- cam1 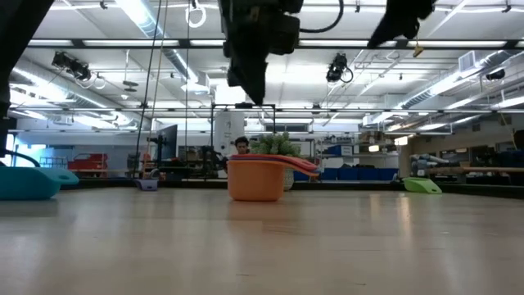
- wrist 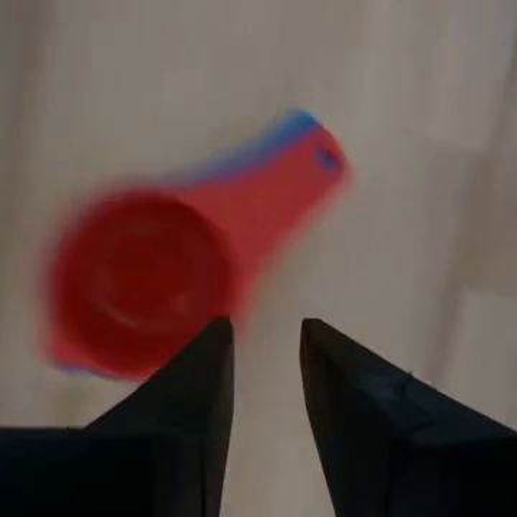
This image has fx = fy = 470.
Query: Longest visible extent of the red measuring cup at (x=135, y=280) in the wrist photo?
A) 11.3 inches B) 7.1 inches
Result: B)
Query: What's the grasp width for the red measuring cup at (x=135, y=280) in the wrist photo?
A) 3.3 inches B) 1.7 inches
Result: A)
